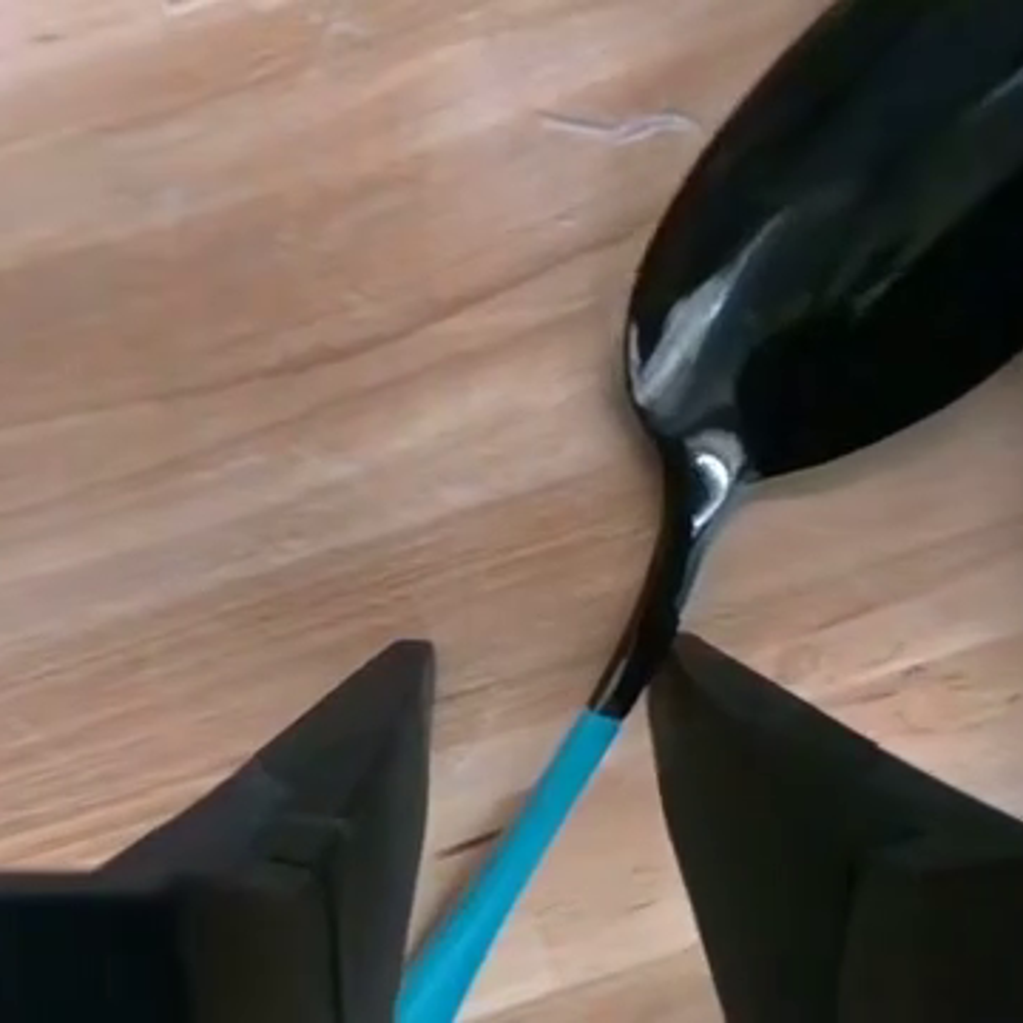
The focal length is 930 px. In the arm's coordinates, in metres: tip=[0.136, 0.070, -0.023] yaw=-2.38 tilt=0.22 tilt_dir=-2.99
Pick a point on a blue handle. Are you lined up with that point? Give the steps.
Blue handle: at (444, 967)
Going straight down, the gripper lands at: (536, 671)
Offset right in the picture ~ -0.012 m
Offset up in the picture ~ -0.041 m
Picture right, in the arm's axes = (cos(yaw), sin(yaw)) = (cos(-2.38), sin(-2.38)) = (-0.724, -0.690)
Picture up, in the arm's axes = (-sin(yaw), cos(yaw)) = (0.690, -0.724)
Move = offset right * picture right + offset up * picture up = -0.012 * (-0.724, -0.690) + (-0.041) * (0.690, -0.724) = (-0.020, 0.038) m
Target = tip + move = (0.136, 0.070) + (-0.020, 0.038) = (0.116, 0.108) m
Distance to move = sqrt((-0.020)**2 + 0.038**2) = 0.043 m
Lined up (within 0.02 m)? 0.043 >= 0.02, so no
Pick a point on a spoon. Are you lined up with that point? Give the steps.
Spoon: at (944, 166)
Going straight down, the gripper lands at: (536, 671)
Offset right in the picture ~ 0.031 m
Offset up in the picture ~ 0.057 m
Picture right, in the arm's axes = (cos(yaw), sin(yaw)) = (cos(-2.38), sin(-2.38)) = (-0.724, -0.690)
Picture up, in the arm's axes = (-sin(yaw), cos(yaw)) = (0.690, -0.724)
Move = offset right * picture right + offset up * picture up = 0.031 * (-0.724, -0.690) + 0.057 * (0.690, -0.724) = (0.017, -0.063) m
Target = tip + move = (0.136, 0.070) + (0.017, -0.063) = (0.153, 0.007) m
Distance to move = sqrt(0.017**2 + (-0.063)**2) = 0.065 m
Lined up (within 0.02 m)? 0.065 >= 0.02, so no
